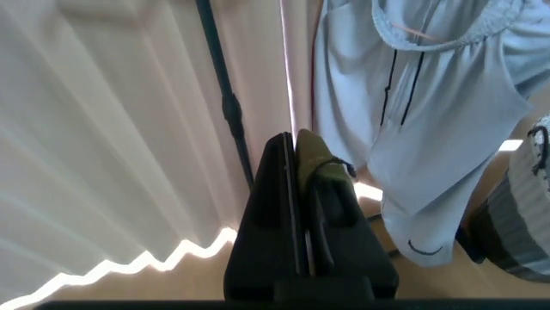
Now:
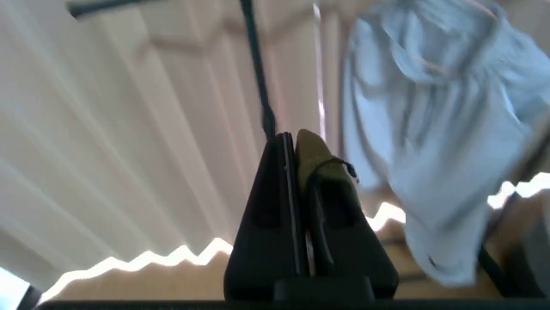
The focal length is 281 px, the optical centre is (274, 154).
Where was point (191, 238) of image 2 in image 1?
[152, 242]
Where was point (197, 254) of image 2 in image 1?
[163, 258]
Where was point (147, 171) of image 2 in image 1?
[87, 176]
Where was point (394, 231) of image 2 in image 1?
[368, 209]
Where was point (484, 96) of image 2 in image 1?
[479, 67]
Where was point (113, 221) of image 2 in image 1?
[55, 235]
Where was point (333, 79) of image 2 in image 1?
[302, 54]
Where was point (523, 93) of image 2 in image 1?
[526, 61]
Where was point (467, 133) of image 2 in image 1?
[460, 111]
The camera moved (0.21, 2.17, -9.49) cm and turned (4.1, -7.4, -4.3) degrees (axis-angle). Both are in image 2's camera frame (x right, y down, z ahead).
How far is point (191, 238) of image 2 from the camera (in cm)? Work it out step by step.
Same point in image 1: (152, 242)
Lens distortion: small
Corrected for the turn = (152, 242) rotated by (-4.1, 7.4, 4.3) degrees = (184, 252)
Shift in y = 252 - 238 = 14 px
Pixels from centre = 252 - 154 = 98 px
Depth = (focal length * move down - pixels from centre * move ahead) / shift = (281 * 2.17 - 98 * (-9.49)) / 14 = (609.77 - (-930.02)) / 14 = 1539.79 / 14 = 110.0 cm
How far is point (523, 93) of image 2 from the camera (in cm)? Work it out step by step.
Same point in image 1: (526, 61)
Lens distortion: small
Corrected for the turn = (526, 61) rotated by (-4.1, 7.4, 4.3) degrees = (601, 94)
Shift in x = 601 - 523 = 78 px
Pixels from centre = 601 - 274 = 327 px
Depth = (focal length * move right - pixels from centre * move ahead) / shift = (281 * 0.21 - 327 * (-9.49)) / 78 = (59.01 - (-3103.23)) / 78 = 3162.24 / 78 = 40.5 cm
